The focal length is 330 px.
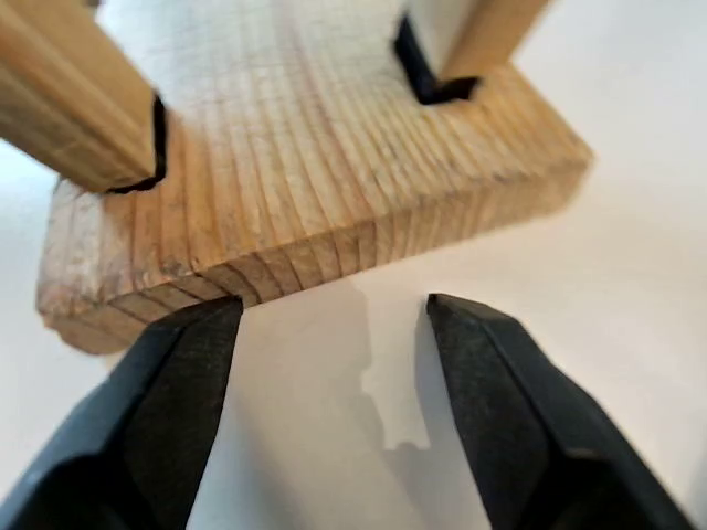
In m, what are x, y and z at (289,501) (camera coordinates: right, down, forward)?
(-0.013, 0.054, 0.083)

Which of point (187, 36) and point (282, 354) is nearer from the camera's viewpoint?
point (282, 354)

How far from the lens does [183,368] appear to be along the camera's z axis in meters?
0.068

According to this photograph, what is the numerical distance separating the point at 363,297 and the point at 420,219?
29 mm

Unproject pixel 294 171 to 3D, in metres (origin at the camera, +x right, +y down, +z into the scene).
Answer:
(-0.015, -0.033, 0.098)

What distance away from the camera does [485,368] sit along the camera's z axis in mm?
68

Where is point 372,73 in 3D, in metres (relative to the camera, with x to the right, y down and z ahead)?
(0.010, -0.073, 0.117)

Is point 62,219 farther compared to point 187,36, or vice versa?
point 187,36

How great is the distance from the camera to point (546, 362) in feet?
0.203

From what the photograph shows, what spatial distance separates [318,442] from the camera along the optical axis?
89 mm

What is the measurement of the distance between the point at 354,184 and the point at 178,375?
0.065 metres

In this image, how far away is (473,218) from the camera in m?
0.103

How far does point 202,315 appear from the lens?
0.075 m

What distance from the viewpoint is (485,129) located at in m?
0.103

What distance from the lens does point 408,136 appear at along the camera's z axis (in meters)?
0.103

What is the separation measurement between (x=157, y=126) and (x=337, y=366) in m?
0.091

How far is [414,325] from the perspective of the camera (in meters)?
0.100

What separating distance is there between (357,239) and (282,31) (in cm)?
9.8

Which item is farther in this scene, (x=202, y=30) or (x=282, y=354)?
(x=202, y=30)

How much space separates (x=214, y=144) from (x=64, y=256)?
5.3 centimetres

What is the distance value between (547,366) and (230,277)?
7.6 centimetres
